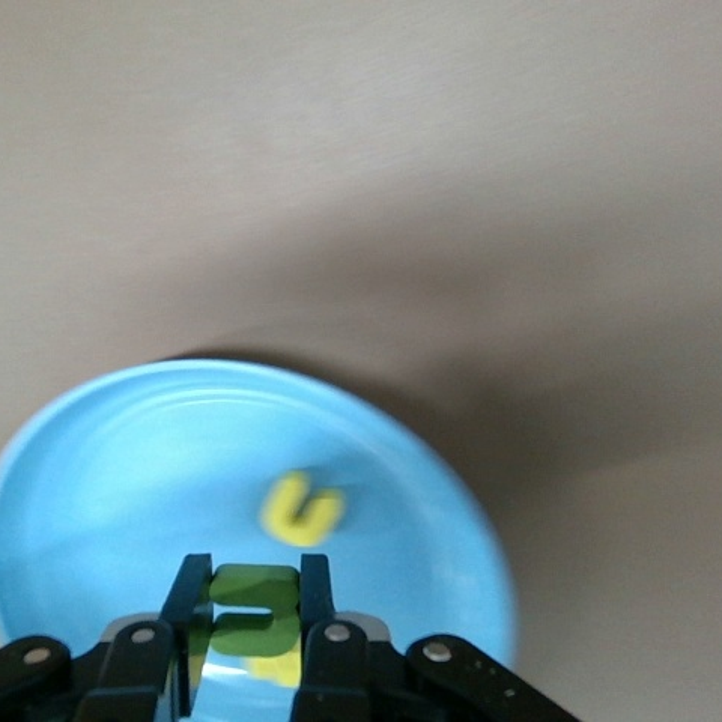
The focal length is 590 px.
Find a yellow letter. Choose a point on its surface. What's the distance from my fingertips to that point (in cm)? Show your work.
Where the fingertips would meet: at (253, 588), depth ≈ 16.4 cm
Yellow letter: at (303, 509), depth ≈ 20.9 cm
Ahead = object depth - fingertip depth = 20.9 - 16.4 = 4.5 cm
Right of the fingertips ≈ 1.5 cm
Down from the fingertips ≈ -1.2 cm
Distance = √(ahead² + right² + down²) = √(4.5² + 1.5² + (-1.2)²) = 4.9 cm
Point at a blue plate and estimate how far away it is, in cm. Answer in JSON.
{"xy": [75, 468], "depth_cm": 21.9}
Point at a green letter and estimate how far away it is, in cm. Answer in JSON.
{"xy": [257, 638], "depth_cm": 14.7}
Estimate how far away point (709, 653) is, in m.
0.210
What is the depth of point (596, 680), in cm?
22.1
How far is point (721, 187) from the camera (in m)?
0.167
